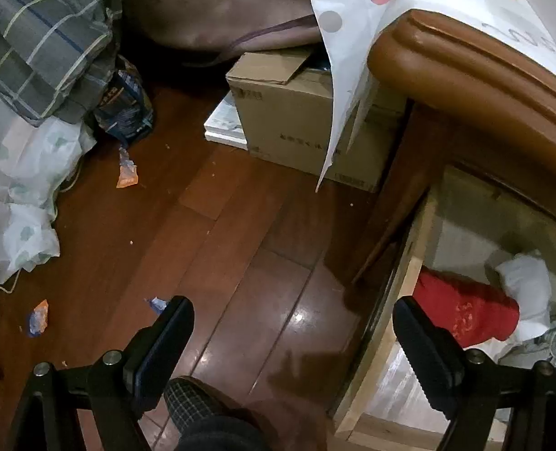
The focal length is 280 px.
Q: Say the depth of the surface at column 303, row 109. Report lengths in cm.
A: It's about 42.0 centimetres away.
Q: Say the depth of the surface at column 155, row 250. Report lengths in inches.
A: Close to 22.3 inches.
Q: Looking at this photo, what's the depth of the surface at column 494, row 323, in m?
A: Somewhere near 0.175 metres.
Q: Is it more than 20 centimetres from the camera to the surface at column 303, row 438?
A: Yes
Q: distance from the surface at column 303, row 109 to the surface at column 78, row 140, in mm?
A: Close to 617 millimetres.
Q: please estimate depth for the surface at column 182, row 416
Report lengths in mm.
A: It's 363 millimetres away.
